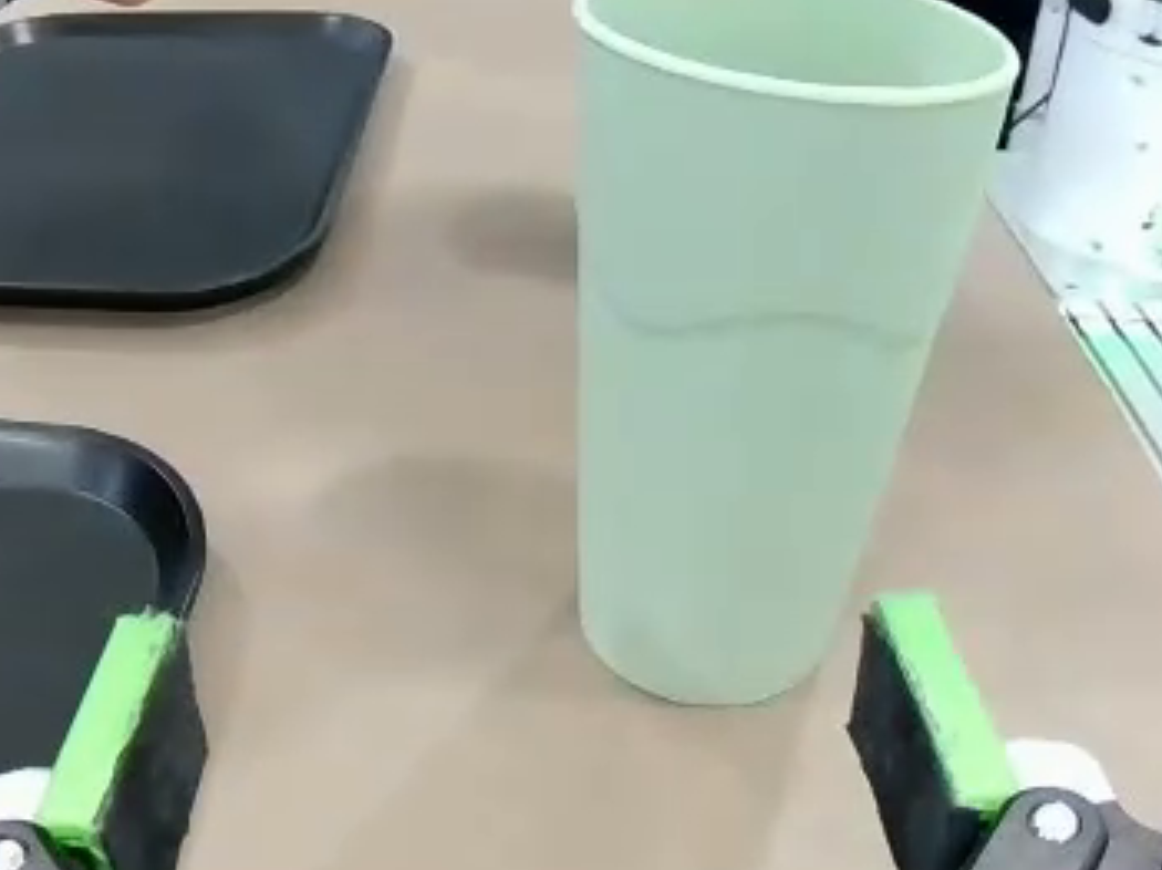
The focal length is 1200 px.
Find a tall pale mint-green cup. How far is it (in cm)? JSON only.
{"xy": [788, 124], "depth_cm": 19.6}
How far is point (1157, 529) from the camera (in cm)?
34.2
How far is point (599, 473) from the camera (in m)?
0.26
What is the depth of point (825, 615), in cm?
27.4
